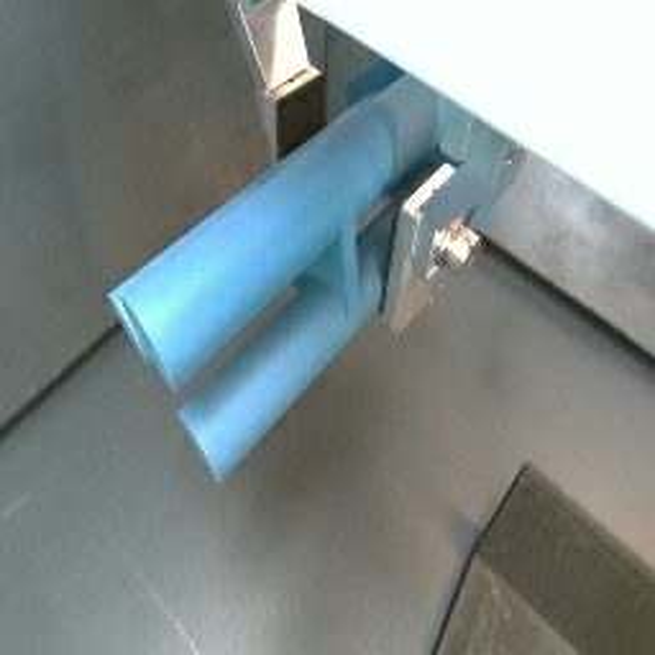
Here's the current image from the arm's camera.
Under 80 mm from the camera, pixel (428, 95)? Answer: no
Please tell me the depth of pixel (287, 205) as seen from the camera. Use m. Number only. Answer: 0.104
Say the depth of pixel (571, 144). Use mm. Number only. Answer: 60
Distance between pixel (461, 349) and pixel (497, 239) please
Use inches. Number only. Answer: 2.8
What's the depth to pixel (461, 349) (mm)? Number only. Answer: 246
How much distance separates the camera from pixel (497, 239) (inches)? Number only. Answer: 10.7
